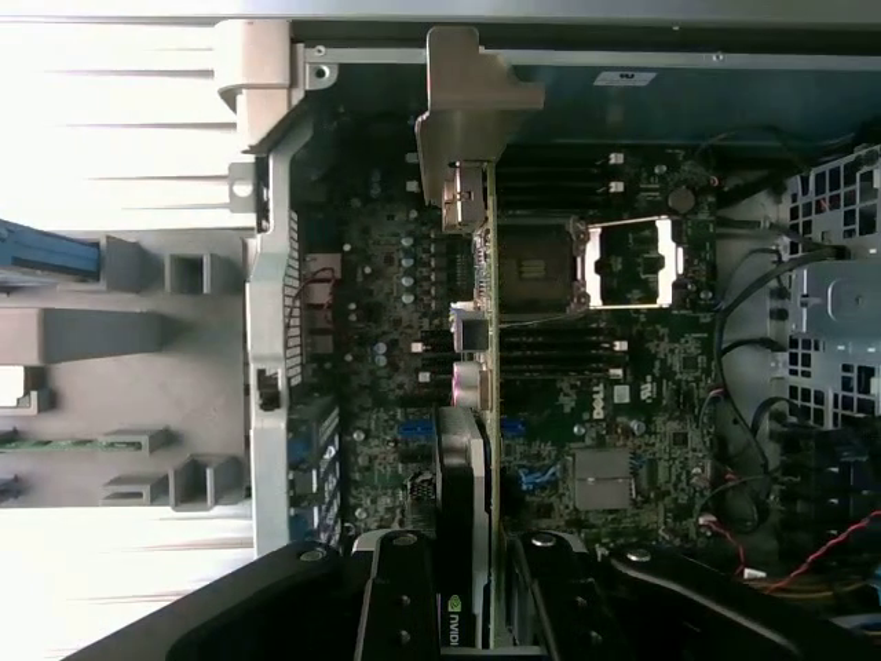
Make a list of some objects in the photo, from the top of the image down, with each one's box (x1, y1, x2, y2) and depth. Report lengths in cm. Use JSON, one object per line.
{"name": "black cable", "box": [717, 117, 881, 208], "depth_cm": 42.2}
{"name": "black cable", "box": [694, 125, 811, 171], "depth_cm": 38.5}
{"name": "green computer motherboard", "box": [301, 142, 716, 543], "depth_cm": 40.3}
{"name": "black cable", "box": [716, 216, 826, 251], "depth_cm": 42.3}
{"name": "blue plastic part", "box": [0, 220, 100, 285], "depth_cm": 30.2}
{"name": "black cable", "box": [714, 246, 840, 475], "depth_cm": 39.8}
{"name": "black cable", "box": [721, 337, 787, 357], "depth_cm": 42.2}
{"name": "black cable", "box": [750, 397, 811, 435], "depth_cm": 39.6}
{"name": "blue plastic part", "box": [288, 435, 311, 464], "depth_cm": 29.1}
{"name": "blue plastic part", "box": [519, 465, 559, 492], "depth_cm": 39.4}
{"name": "black cable", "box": [697, 474, 769, 534], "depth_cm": 40.0}
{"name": "blue plastic part", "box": [289, 514, 315, 543], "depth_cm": 28.4}

